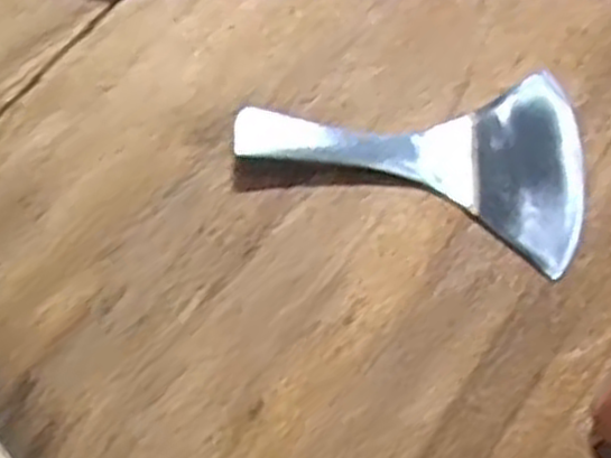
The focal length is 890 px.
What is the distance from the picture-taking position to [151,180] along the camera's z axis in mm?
359

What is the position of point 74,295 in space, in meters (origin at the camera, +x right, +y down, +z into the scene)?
(-0.087, 0.025, 0.330)

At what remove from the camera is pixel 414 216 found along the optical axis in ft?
1.168

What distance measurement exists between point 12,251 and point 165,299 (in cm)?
6.3

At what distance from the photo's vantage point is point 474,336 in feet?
1.082

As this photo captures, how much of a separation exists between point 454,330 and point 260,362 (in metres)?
0.073

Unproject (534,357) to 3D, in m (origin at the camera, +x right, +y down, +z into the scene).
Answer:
(0.084, 0.048, 0.328)

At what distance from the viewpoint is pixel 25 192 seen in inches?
13.88

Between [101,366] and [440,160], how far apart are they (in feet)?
0.521

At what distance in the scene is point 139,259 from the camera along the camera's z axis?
339 mm

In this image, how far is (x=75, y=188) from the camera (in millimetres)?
354

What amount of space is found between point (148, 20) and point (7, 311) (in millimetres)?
154

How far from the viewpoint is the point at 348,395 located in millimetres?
314

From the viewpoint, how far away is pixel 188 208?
1.158 ft

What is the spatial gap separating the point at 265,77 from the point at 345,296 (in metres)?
0.110

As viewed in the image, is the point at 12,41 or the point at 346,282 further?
the point at 12,41

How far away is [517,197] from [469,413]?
0.093 meters

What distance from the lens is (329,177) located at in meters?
0.364

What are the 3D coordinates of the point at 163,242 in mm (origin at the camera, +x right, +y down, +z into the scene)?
(-56, 5, 344)
